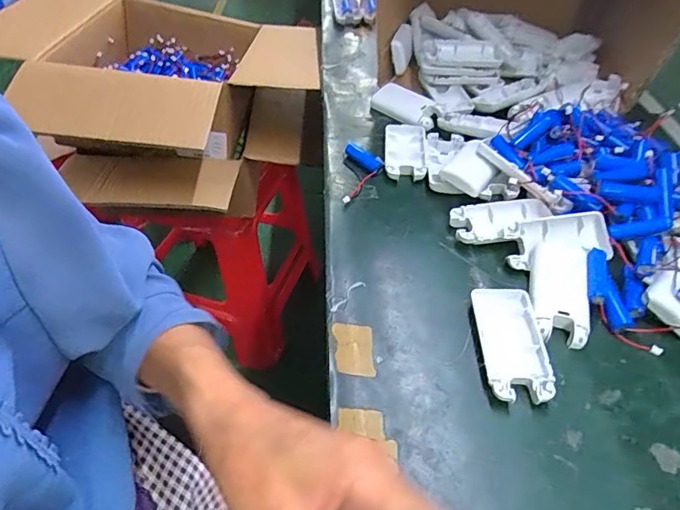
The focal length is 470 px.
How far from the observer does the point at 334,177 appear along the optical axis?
1.651 ft

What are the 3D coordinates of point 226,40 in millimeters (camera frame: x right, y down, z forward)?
(-221, -416, 903)

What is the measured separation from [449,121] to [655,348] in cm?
31.0

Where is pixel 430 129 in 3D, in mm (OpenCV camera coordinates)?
(103, -143, 537)

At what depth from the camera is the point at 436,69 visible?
0.57 metres

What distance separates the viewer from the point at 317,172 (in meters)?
1.05

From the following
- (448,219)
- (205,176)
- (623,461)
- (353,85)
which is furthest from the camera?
(205,176)

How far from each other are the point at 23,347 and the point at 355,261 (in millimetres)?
259

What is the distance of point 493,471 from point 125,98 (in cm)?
57.8

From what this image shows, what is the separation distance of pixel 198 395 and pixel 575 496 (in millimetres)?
235

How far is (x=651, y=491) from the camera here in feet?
0.95

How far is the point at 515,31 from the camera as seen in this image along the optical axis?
603mm

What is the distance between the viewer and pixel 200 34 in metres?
0.92

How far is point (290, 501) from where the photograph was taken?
19.1cm

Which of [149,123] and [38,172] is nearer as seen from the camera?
[38,172]

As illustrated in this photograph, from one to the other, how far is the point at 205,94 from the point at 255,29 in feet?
1.00

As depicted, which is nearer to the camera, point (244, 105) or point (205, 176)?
point (205, 176)

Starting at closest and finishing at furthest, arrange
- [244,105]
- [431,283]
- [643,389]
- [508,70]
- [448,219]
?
1. [643,389]
2. [431,283]
3. [448,219]
4. [508,70]
5. [244,105]

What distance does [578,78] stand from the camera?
57.4 centimetres

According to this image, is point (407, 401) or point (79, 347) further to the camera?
point (407, 401)

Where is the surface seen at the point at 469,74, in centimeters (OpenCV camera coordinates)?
(15.7, -21.9, 57.2)

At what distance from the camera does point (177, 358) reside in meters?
0.26

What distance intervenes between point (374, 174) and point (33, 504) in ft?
1.28
